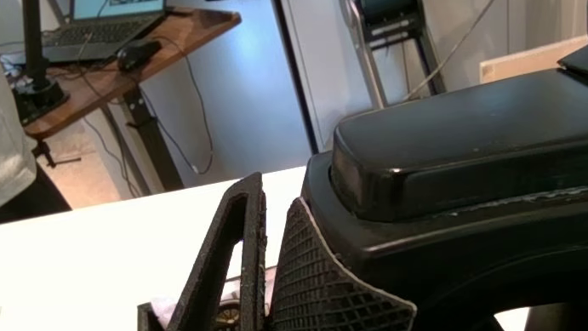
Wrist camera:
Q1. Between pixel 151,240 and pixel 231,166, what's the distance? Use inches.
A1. ~57.1 in.

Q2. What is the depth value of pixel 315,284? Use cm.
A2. ~7.4 cm.

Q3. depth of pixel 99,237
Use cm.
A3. ~56.8 cm.

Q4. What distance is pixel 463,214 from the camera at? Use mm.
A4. ~69 mm.

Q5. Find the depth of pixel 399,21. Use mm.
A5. ~1322 mm.

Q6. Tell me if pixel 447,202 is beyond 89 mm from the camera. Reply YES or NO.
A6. NO.

